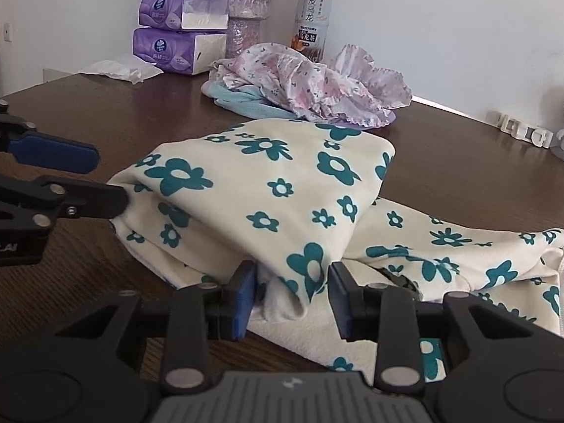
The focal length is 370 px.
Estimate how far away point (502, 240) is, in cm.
20.4
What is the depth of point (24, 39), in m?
1.131
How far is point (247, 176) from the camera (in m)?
0.185
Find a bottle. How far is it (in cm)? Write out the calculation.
Pixel: (312, 19)
Endpoints: (296, 10), (329, 16)
Apparent size = √((329 - 296)² + (16 - 10)²) = 34 px
Physical size ≈ 5.9 cm
Distance from the camera = focal length × physical size / apparent size = 370 × 5.9 / 34 = 64.2 cm
